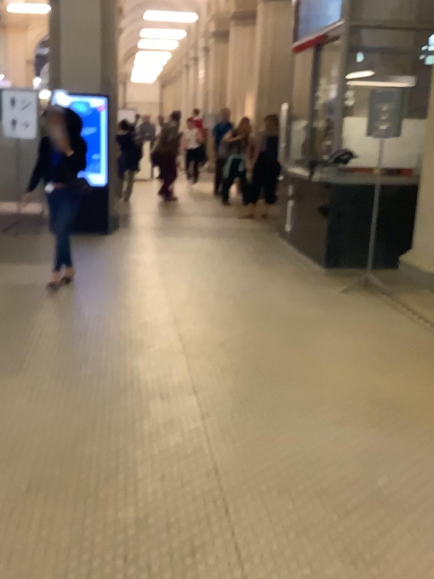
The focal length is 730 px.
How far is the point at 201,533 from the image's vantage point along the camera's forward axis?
2664mm

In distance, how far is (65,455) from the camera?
127 inches

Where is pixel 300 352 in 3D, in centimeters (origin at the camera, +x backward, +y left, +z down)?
(-479, -54, 42)

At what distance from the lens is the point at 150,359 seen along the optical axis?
4502 millimetres

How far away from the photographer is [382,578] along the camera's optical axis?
2.44 metres

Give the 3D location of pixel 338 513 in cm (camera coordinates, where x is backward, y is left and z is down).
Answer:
(-285, -47, 88)

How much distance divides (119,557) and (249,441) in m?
1.12

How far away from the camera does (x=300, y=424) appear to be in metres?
3.71

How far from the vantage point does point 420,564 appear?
8.32 ft

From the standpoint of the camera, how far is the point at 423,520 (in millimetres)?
2835

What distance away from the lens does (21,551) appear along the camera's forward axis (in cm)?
248

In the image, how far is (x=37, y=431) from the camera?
3.46 metres

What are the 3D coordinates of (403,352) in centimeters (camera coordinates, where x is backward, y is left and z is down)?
(-492, -124, 43)
